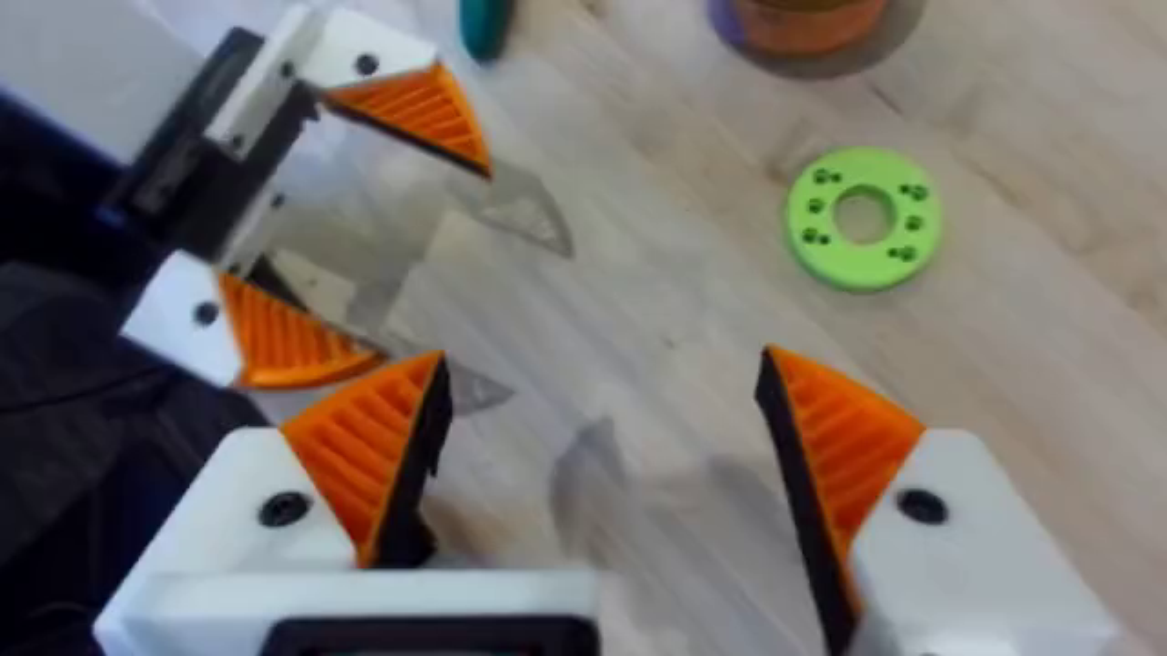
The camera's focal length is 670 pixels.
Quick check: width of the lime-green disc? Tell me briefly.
Approximately 8.8 cm.
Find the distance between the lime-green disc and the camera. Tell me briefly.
39.5 cm from the camera.
